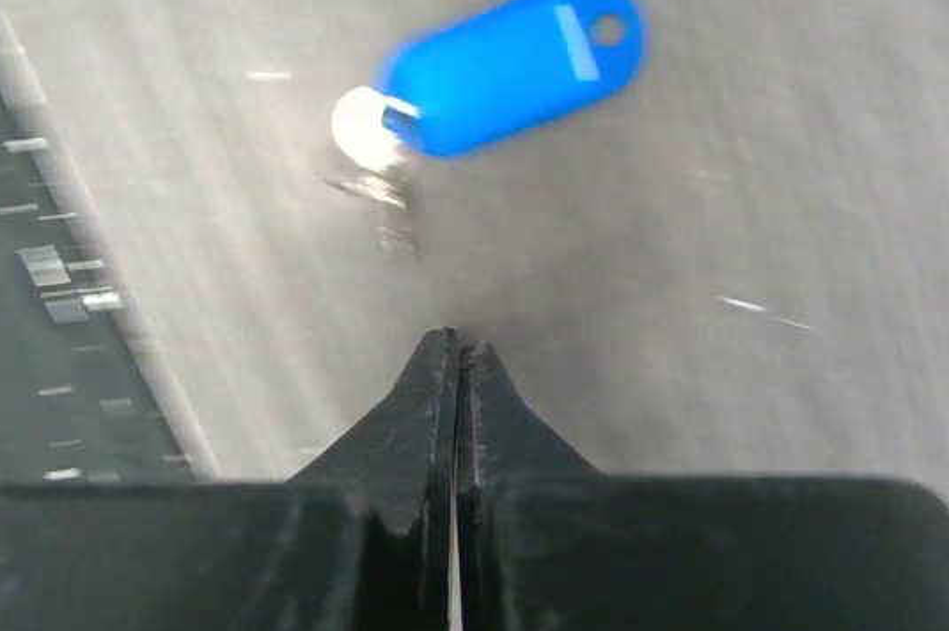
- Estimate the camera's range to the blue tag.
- 5.3 in
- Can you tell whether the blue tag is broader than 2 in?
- no
